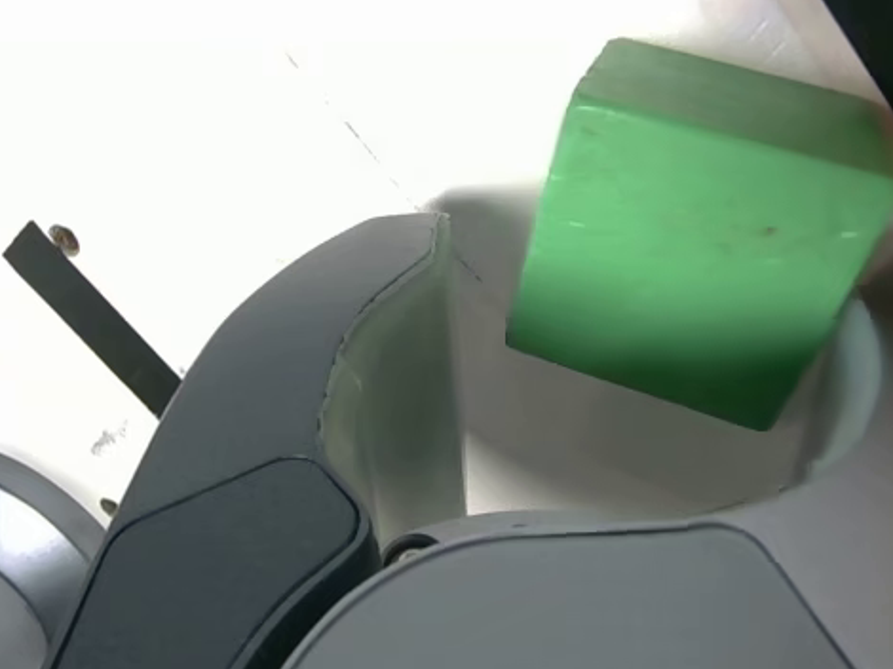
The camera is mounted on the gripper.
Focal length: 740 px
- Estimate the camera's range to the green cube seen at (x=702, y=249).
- 9.6cm
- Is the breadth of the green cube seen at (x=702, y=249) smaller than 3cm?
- no
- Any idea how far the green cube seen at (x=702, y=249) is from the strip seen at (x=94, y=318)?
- 16.7cm
